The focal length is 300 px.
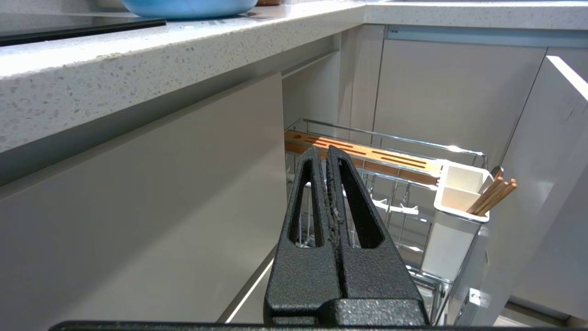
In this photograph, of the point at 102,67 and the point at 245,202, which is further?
the point at 245,202

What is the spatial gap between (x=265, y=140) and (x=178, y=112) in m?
0.174

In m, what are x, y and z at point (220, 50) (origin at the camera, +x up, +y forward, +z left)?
(0.131, 0.323, 0.079)

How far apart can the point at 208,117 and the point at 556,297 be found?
1.000 m

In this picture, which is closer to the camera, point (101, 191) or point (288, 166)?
point (101, 191)

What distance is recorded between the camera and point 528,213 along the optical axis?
40.5 cm

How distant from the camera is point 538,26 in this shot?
0.531 m

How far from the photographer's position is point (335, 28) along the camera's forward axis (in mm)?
536

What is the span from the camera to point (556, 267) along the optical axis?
0.750 meters

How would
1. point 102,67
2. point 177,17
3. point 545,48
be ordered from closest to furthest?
1. point 102,67
2. point 177,17
3. point 545,48

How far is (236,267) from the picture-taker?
1.585ft

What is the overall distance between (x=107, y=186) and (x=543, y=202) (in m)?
0.485

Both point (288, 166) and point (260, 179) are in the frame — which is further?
point (288, 166)

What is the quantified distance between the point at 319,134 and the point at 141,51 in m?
0.569

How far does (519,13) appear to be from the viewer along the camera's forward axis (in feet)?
1.743

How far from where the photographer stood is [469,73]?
63.4 cm

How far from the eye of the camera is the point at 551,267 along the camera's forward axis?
75.6cm

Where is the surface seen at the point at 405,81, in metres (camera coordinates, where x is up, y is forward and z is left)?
(0.212, 0.702, -0.265)

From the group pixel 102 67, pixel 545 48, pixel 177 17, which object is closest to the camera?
pixel 102 67

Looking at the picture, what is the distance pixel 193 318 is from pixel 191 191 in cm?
19.2

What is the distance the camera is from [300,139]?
691mm

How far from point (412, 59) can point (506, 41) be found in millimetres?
175

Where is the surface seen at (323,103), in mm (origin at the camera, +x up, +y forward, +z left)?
(167, 744, -75)
